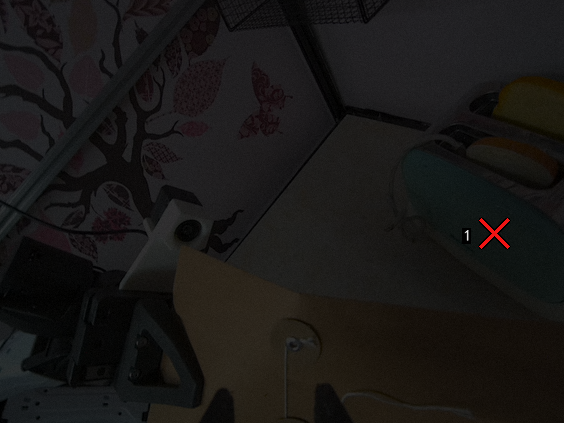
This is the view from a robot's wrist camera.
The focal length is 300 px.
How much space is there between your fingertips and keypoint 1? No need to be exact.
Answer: 41 centimeters
